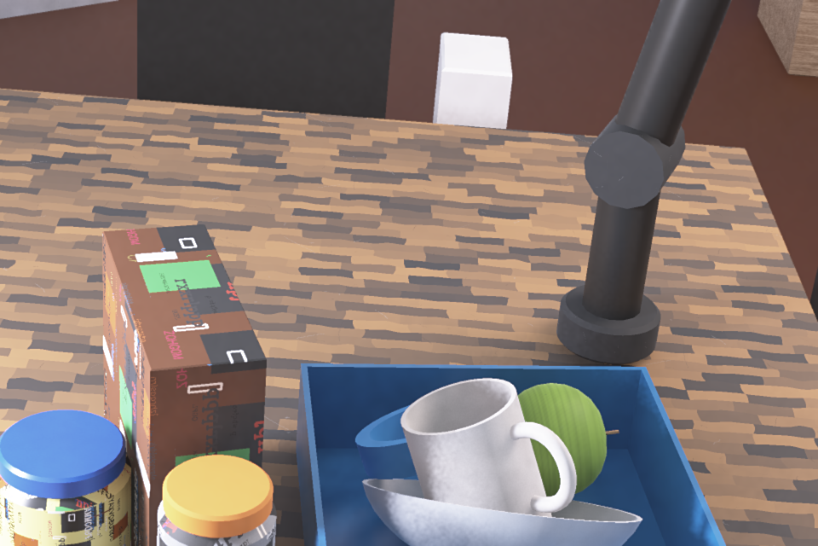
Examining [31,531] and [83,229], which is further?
[83,229]

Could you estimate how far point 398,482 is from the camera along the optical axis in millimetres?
1132

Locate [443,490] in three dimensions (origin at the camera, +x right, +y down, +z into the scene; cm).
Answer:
(2.2, 13.8, 102.5)

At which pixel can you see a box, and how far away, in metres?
(176,360), 0.931 metres

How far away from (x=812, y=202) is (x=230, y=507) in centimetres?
271.0

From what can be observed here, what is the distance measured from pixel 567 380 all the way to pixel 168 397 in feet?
1.249

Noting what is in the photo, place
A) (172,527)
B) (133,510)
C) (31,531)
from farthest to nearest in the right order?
(133,510) > (31,531) > (172,527)

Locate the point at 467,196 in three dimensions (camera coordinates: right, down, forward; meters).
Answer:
(0.059, -0.077, 1.632)

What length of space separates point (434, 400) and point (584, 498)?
0.180m

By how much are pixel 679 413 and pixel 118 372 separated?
485mm

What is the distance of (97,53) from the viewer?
12.586 ft

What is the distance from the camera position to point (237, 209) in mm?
1565

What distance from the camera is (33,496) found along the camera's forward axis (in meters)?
0.959

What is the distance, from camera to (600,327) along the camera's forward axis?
1351 mm

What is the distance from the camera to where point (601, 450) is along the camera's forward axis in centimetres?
112.8

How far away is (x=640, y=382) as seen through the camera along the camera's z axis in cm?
121.9

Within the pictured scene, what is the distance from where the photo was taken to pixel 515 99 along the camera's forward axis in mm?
3795

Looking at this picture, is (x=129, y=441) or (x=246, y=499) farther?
(x=129, y=441)
